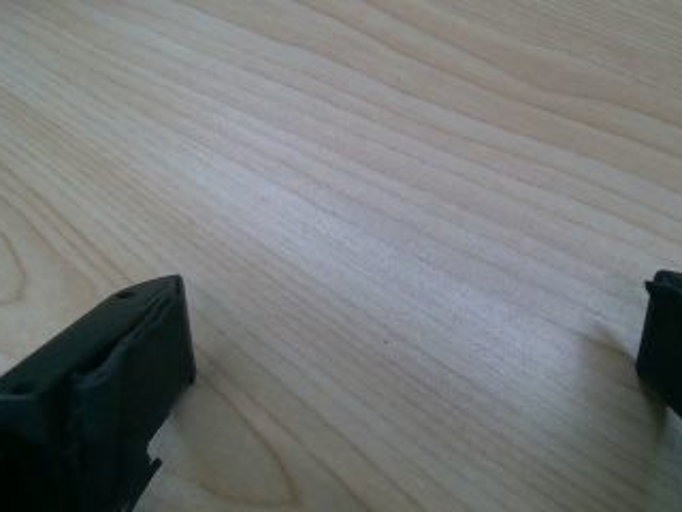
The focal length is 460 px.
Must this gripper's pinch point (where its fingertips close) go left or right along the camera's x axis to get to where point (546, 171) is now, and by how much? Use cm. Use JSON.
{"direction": "right", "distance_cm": 4.3}

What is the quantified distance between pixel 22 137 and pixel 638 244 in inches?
7.06

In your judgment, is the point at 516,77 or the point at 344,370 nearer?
the point at 344,370

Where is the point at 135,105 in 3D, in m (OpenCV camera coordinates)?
(-0.063, -0.047, 0.148)

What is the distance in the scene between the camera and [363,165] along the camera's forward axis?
135 mm

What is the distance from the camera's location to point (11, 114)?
5.85 inches

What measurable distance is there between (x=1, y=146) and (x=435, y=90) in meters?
0.13

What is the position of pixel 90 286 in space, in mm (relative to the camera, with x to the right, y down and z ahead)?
(-64, 8, 124)

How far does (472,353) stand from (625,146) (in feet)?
0.27

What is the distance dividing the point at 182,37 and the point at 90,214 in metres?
0.07

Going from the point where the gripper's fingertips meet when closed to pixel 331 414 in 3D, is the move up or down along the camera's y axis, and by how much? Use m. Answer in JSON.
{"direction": "down", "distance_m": 0.030}

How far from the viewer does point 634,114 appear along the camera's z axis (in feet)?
0.45

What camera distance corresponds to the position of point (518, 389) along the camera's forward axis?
0.348 ft

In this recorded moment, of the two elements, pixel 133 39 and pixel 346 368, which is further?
pixel 133 39

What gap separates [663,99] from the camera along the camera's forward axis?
139 millimetres

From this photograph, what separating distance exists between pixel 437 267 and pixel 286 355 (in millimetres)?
44

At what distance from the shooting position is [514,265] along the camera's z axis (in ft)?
0.39

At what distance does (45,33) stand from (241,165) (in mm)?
89

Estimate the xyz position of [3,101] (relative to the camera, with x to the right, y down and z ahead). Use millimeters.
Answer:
(-105, -48, 151)

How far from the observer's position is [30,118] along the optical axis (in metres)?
0.15

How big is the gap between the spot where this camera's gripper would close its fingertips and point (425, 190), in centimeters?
3.2

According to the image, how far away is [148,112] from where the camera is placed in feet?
0.48

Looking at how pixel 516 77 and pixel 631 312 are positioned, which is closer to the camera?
pixel 631 312

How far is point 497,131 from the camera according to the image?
13.7cm

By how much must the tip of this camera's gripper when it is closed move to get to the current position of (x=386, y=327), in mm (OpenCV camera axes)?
(-6, 11, 3)
